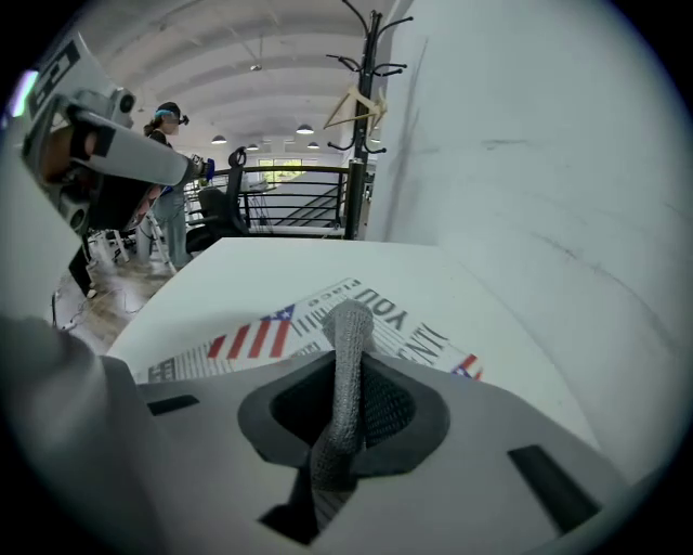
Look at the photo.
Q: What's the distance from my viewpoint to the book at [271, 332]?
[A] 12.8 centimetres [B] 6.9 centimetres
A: A
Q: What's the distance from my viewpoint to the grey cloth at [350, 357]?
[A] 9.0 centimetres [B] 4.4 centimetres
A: A
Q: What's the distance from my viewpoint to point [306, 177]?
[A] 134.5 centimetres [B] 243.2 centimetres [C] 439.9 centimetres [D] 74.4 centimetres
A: B
